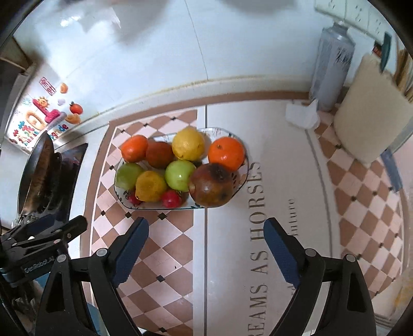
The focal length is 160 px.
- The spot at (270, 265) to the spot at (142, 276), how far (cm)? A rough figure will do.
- 23 centimetres
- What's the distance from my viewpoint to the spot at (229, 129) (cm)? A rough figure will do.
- 34 centimetres
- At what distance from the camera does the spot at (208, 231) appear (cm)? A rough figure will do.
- 26 centimetres
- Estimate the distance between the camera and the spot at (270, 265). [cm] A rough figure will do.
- 22 centimetres
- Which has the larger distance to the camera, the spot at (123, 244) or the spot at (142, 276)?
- the spot at (142, 276)
